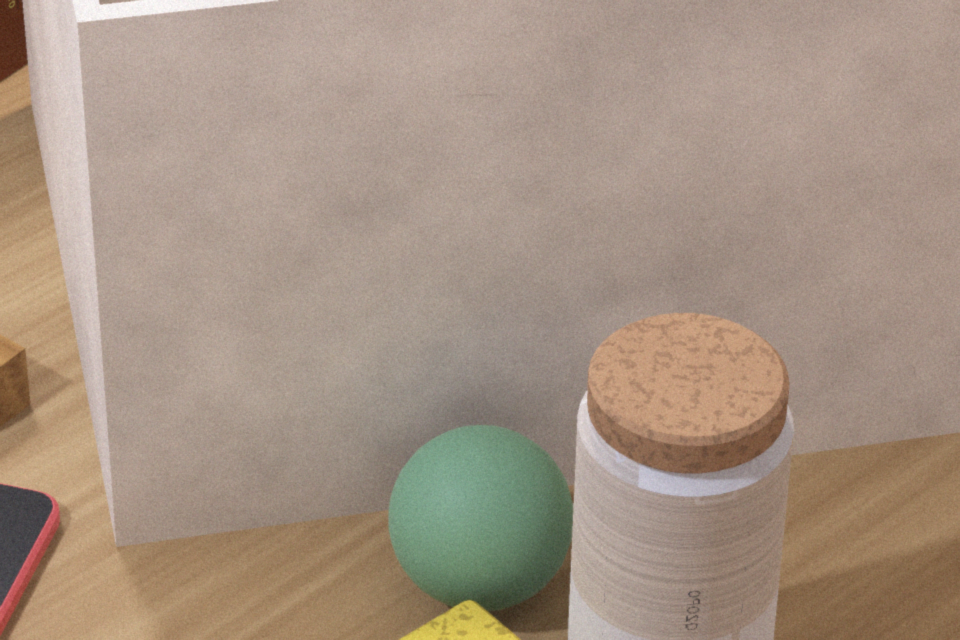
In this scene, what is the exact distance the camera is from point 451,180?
1113mm

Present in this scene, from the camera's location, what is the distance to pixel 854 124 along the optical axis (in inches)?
44.65

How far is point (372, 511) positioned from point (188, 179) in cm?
16.5

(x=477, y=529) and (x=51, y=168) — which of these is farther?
(x=51, y=168)

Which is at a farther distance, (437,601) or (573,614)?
(437,601)

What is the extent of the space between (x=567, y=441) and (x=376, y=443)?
6.8 cm

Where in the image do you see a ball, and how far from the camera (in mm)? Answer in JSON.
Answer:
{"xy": [481, 517], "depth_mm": 1122}

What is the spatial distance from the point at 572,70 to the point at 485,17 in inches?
1.48

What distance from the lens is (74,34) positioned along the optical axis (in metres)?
1.064

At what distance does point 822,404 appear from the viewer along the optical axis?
47.76 inches

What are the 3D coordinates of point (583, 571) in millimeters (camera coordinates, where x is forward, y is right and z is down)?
(1076, 32, 79)

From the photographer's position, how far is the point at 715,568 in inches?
41.36

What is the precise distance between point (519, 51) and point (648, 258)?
10.2 cm

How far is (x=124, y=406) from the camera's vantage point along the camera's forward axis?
1145 mm

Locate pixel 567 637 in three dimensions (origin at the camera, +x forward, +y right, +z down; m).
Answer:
(1.155, 0.029, 0.106)

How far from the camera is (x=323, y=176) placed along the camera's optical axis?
3.613ft

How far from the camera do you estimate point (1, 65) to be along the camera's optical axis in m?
1.385

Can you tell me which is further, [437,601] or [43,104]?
[43,104]
